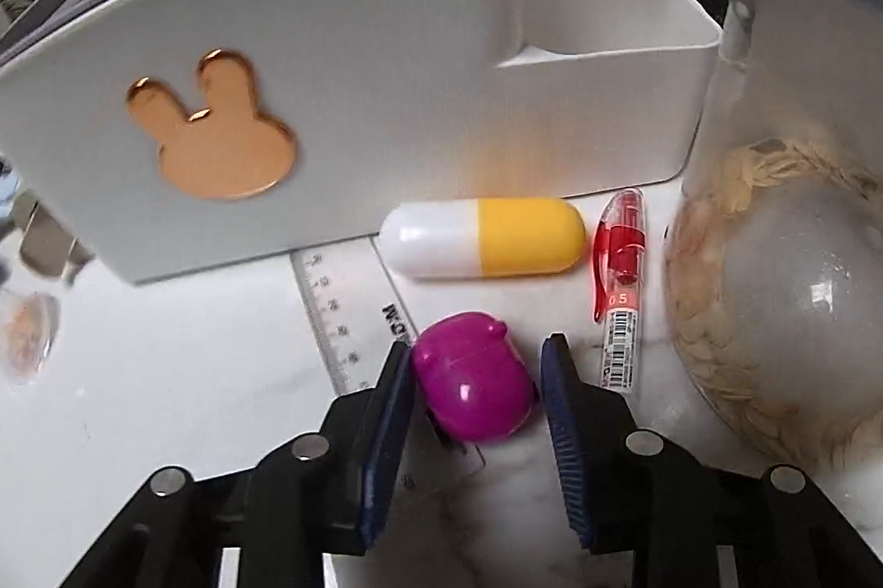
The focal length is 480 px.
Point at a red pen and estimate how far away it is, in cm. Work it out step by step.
Position in the image: (617, 277)
Endpoints: (592, 290), (642, 290)
Size in the image = 642 - 592 = 50 px
Real size ~ 1.4 cm
Depth = focal length * real size / size in the image = 480 * 1.4 / 50 = 13.4 cm
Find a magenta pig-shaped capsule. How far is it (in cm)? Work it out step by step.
Position in the image: (476, 387)
Endpoints: (443, 318), (504, 440)
Size in the image = sqrt((504 - 443)**2 + (440 - 318)**2) = 136 px
Real size ~ 3.3 cm
Depth = focal length * real size / size in the image = 480 * 3.3 / 136 = 11.6 cm
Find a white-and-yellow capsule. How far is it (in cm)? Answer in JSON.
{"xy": [483, 238], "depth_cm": 13.0}
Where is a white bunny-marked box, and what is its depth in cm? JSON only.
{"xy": [319, 89], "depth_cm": 10.5}
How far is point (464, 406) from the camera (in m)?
0.107
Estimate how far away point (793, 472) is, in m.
0.067
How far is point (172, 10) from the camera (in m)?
0.080
